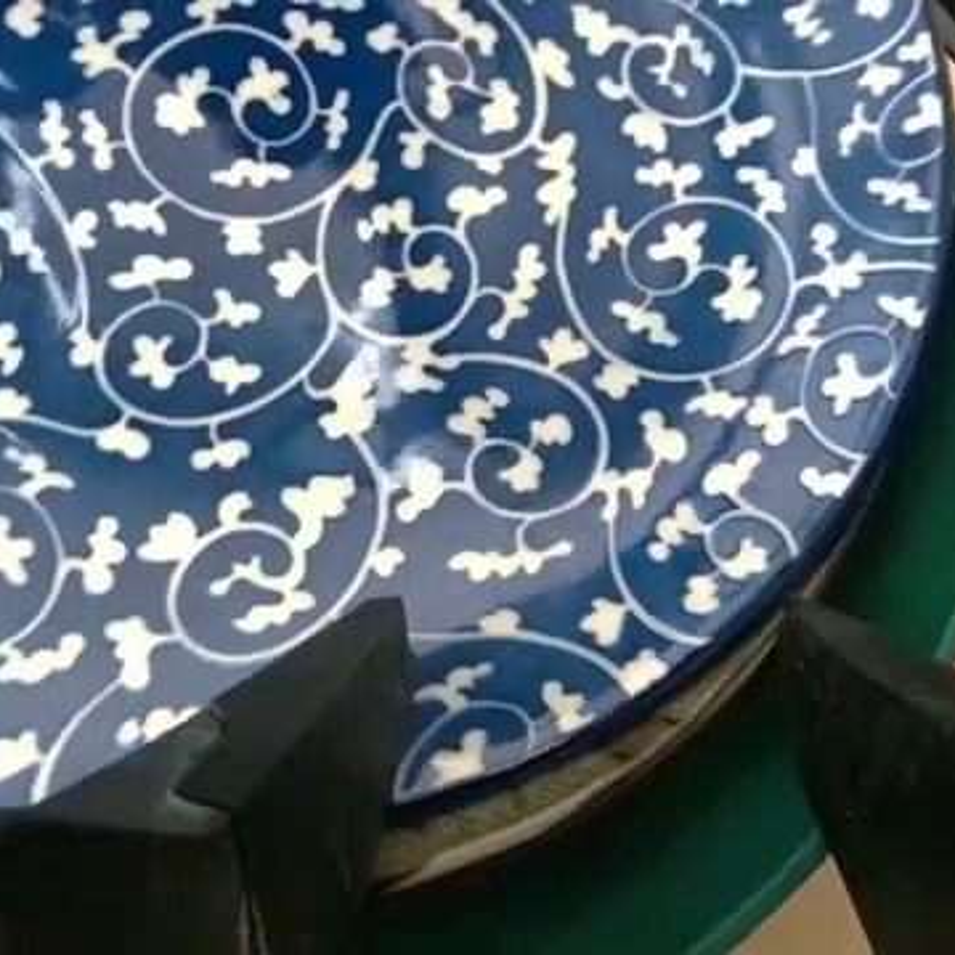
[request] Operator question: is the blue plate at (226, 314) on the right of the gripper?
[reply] Nope
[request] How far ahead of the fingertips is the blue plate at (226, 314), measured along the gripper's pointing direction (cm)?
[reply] 3.5 cm along the approach axis.
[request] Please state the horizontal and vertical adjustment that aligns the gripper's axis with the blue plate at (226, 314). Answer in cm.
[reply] Move 5.4 cm left and 3.5 cm up.
